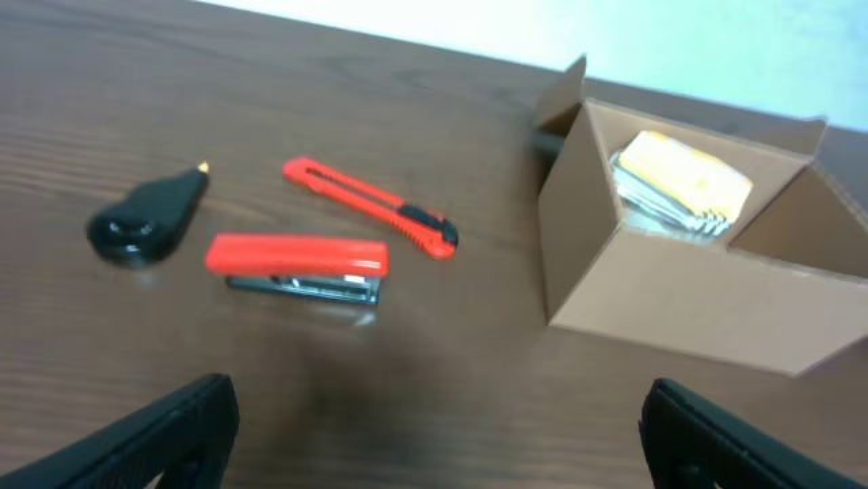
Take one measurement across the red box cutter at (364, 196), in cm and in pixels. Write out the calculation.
Physical size: about 14.6 cm
Edges: (294, 159), (455, 246)
Size in pixels = sqrt((455 - 294)^2 + (246 - 159)^2) = 183 px
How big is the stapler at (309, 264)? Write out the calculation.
Physical size: about 10.3 cm
Edges: (208, 253), (387, 274)
Size in pixels = sqrt((387 - 208)^2 + (274 - 253)^2) = 180 px
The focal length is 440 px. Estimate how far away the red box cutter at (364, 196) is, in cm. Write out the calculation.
Distance from the camera = focal length * physical size / size in pixels = 440 * 14.6 / 183 = 35.1 cm
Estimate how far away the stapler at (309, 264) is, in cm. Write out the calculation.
Distance from the camera = focal length * physical size / size in pixels = 440 * 10.3 / 180 = 25.2 cm
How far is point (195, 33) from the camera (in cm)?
46.4
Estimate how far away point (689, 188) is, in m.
0.281
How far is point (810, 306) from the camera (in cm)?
26.0
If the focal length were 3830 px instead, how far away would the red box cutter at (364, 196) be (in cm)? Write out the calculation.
Distance from the camera = focal length * physical size / size in pixels = 3830 * 14.6 / 183 = 305.6 cm
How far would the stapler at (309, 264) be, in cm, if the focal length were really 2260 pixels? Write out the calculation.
Distance from the camera = focal length * physical size / size in pixels = 2260 * 10.3 / 180 = 129.3 cm
